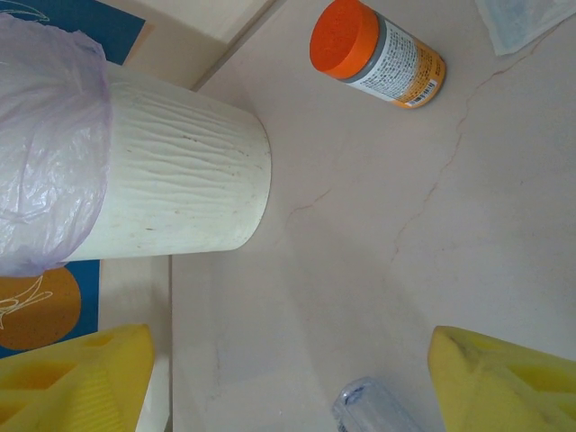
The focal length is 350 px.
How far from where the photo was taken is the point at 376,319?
1.089 ft

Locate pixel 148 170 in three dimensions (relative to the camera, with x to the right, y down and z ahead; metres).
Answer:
(-0.142, -0.047, 0.365)

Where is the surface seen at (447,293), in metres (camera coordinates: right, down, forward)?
(0.129, 0.062, 0.280)

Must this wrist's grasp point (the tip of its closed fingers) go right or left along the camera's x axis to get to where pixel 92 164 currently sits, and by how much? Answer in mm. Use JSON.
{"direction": "left", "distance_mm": 177}

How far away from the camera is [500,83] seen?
259 mm

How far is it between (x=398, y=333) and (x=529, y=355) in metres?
0.256

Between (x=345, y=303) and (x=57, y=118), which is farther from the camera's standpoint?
(x=345, y=303)

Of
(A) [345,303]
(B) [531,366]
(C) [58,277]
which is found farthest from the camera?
(C) [58,277]

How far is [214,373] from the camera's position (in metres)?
0.571

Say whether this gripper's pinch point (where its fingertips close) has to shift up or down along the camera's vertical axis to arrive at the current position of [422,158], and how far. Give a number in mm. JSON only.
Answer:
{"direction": "up", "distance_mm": 83}

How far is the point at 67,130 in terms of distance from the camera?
12.01 inches

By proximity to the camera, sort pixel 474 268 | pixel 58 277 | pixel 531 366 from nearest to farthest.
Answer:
1. pixel 531 366
2. pixel 474 268
3. pixel 58 277

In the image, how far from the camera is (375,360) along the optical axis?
0.329m

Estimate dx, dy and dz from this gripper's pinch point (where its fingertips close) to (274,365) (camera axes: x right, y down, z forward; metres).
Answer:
(-0.016, 0.157, 0.354)

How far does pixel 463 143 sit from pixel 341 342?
222 mm

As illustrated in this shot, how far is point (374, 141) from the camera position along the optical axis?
0.347 m

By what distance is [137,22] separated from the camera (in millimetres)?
561

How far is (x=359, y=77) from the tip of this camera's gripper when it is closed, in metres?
0.217

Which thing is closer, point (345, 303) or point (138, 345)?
point (138, 345)

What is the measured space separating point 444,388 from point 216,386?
0.553 metres

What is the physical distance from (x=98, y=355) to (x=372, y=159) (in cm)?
31.4

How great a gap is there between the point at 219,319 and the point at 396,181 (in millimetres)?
380

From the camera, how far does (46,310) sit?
0.648 metres

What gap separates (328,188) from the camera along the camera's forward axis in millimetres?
395

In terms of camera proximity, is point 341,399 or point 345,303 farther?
point 345,303

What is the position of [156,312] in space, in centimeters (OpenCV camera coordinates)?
(-28.5, 21.2, 77.1)

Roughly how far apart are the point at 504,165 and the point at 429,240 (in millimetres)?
81
